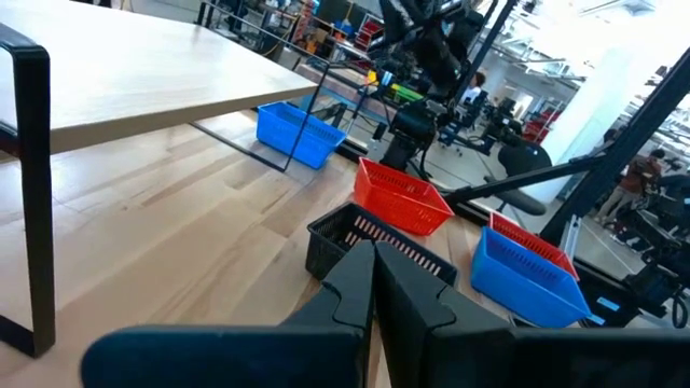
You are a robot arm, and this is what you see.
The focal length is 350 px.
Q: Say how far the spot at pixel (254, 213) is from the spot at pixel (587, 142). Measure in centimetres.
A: 371.7
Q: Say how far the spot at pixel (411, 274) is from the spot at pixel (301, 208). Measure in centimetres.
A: 41.2
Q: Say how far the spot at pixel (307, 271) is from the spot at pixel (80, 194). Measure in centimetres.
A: 22.9
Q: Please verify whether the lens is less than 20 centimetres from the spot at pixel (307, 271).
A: No
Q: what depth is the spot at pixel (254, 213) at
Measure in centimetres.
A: 42.3
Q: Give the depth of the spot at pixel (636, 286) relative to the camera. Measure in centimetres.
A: 74.4
